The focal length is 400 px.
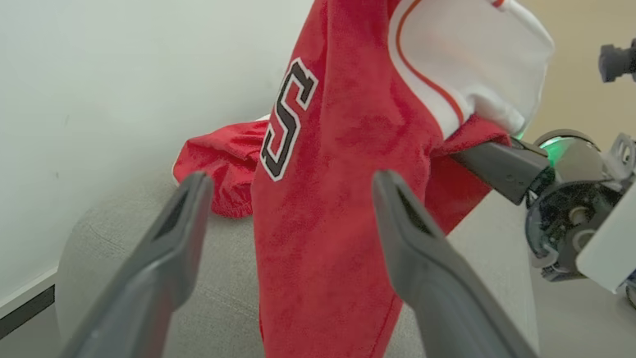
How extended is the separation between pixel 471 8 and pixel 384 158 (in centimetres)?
7.8

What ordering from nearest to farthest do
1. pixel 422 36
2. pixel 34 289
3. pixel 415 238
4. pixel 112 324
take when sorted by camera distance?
pixel 112 324, pixel 415 238, pixel 422 36, pixel 34 289

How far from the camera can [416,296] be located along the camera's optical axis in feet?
0.281

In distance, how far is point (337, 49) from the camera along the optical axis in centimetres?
18.9

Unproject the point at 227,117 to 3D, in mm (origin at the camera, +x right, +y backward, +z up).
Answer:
(-255, -1111, 177)

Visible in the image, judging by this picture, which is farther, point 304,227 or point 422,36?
point 304,227

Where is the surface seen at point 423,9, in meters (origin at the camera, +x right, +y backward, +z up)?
(0.048, -0.181, 0.077)

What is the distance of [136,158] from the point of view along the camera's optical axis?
83.0 cm

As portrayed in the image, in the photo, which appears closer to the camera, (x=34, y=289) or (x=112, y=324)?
(x=112, y=324)

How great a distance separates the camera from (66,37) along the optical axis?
1.941 feet

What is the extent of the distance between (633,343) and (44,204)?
1293mm

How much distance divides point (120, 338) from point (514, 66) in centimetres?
20.2

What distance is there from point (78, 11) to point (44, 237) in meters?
0.396

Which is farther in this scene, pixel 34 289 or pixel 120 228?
pixel 34 289

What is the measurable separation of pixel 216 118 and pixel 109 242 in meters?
0.659

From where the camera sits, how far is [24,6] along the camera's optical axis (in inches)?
20.22

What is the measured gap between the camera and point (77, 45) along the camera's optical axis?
613 mm

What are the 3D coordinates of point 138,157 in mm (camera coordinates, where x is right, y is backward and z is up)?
(-388, -833, 47)

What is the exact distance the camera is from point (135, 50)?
73.1 cm

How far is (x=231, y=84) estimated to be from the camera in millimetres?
1085

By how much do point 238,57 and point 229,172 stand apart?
0.742 meters

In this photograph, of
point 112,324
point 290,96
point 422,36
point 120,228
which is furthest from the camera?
point 120,228

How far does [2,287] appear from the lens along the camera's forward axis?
2.045 feet
